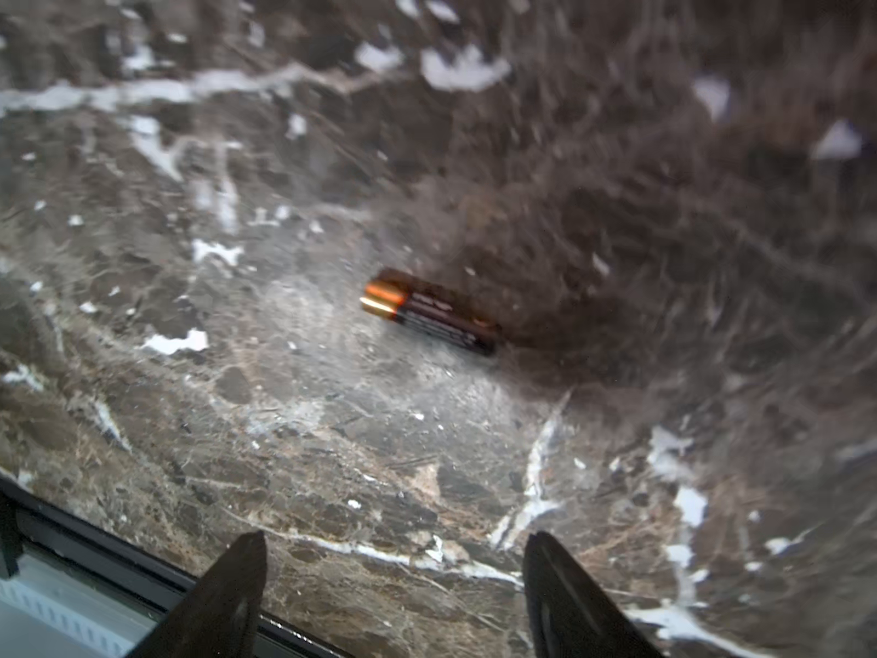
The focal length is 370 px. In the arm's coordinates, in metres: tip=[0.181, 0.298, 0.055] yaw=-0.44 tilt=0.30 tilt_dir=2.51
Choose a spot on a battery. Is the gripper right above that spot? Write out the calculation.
Battery: at (431, 313)
Where the gripper would land: (425, 434)
Error right in the image ≈ 0.001 m
Error up in the image ≈ 0.047 m
Image right, in the arm's axes = (cos(yaw), sin(yaw)) = (cos(-0.44), sin(-0.44)) = (0.905, -0.426)
Image up, in the arm's axes = (-sin(yaw), cos(yaw)) = (0.426, 0.905)
Move = error right × image right + error up × image up = 0.001 × (0.905, -0.426) + 0.047 × (0.426, 0.905) = (0.021, 0.042) m
Target = tip + move = (0.181, 0.298) + (0.021, 0.042) = (0.202, 0.340) m
Distance to move = √(0.021² + 0.042²) = 0.047 m
Lined up (within 0.02 m)? 0.047 ≥ 0.02, so no
